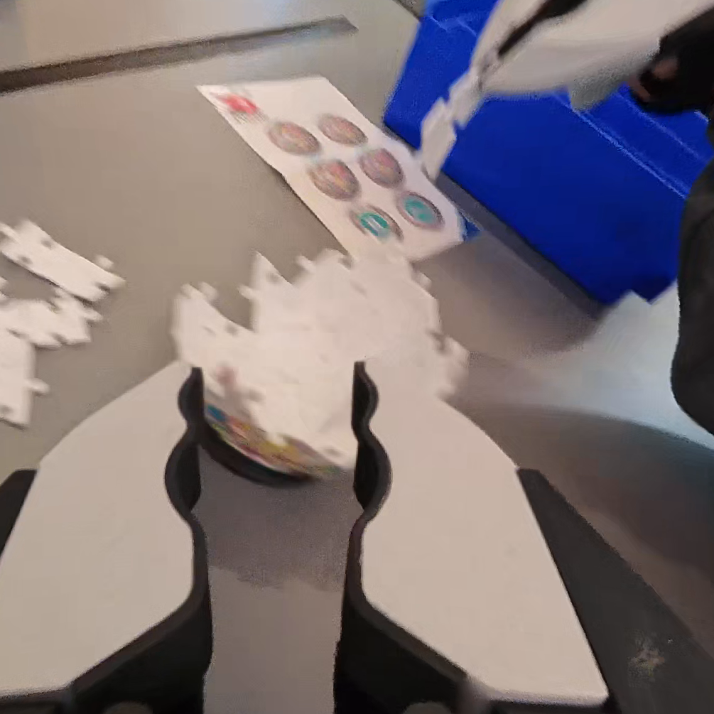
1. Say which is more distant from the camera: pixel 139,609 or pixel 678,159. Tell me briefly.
Looks like pixel 678,159.
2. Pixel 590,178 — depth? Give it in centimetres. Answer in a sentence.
The camera is 48.6 cm from pixel 590,178.
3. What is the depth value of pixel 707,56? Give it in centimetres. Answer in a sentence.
It's about 23.6 cm away.
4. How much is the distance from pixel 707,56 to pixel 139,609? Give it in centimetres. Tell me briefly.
About 26.5 cm, straight-line.
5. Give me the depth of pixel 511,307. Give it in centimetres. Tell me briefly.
About 47.0 cm.
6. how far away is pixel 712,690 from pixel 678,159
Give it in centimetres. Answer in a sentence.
I'd say 66.7 cm.
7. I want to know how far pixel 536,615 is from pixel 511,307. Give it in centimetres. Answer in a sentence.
The distance is about 41.6 cm.
